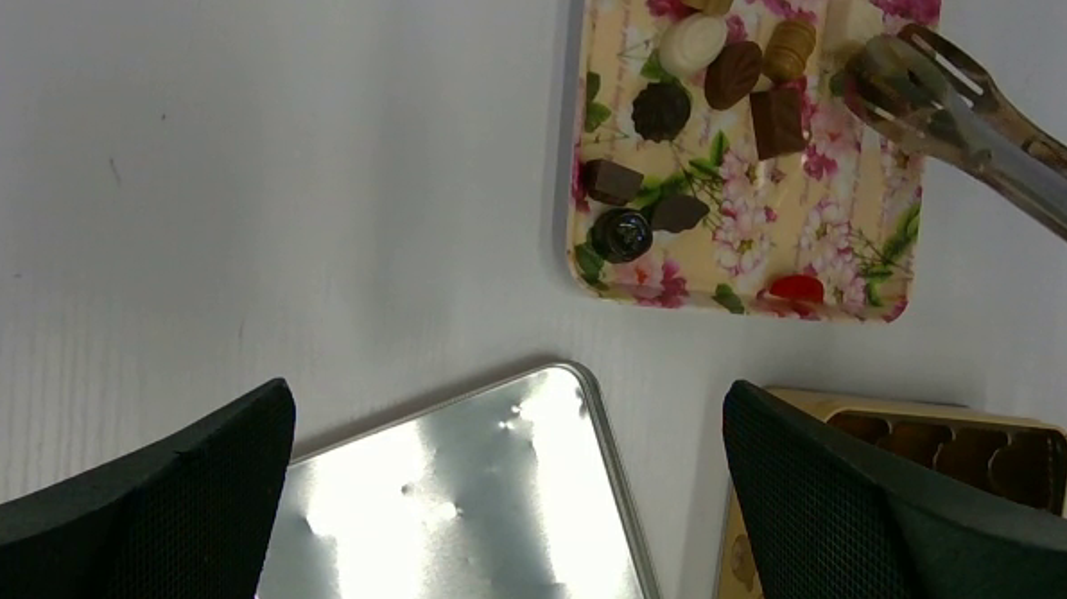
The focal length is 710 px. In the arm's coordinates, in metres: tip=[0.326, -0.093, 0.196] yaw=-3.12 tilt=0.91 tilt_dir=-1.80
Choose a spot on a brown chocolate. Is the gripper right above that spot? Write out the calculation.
Brown chocolate: at (779, 131)
Spot straight below the gripper: (389, 352)
Offset right in the picture ≈ 0.194 m
Offset up in the picture ≈ 0.112 m
Picture right, in the arm's axes = (cos(yaw), sin(yaw)) = (cos(-3.12), sin(-3.12)) = (-1.000, -0.022)
Picture up, in the arm's axes = (-sin(yaw), cos(yaw)) = (0.022, -1.000)
Move = offset right × picture right + offset up × picture up = 0.194 × (-1.000, -0.022) + 0.112 × (0.022, -1.000) = (-0.192, -0.116) m
New position = tip + move = (0.326, -0.093) + (-0.192, -0.116) = (0.134, -0.209) m
Distance to move = √((-0.192)² + (-0.116)²) = 0.224 m
Lined up (within 0.02 m)? 0.224 ≥ 0.02, so no
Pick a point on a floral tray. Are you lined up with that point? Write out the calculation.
Floral tray: at (831, 212)
Spot straight below the gripper: (389, 352)
Offset right in the picture ≈ 0.243 m
Offset up in the picture ≈ 0.075 m
Picture right, in the arm's axes = (cos(yaw), sin(yaw)) = (cos(-3.12), sin(-3.12)) = (-1.000, -0.022)
Picture up, in the arm's axes = (-sin(yaw), cos(yaw)) = (0.022, -1.000)
Move = offset right × picture right + offset up × picture up = 0.243 × (-1.000, -0.022) + 0.075 × (0.022, -1.000) = (-0.241, -0.080) m
New position = tip + move = (0.326, -0.093) + (-0.241, -0.080) = (0.085, -0.173) m
Distance to move = √((-0.241)² + (-0.080)²) = 0.254 m
Lined up (within 0.02 m)? 0.254 ≥ 0.02, so no
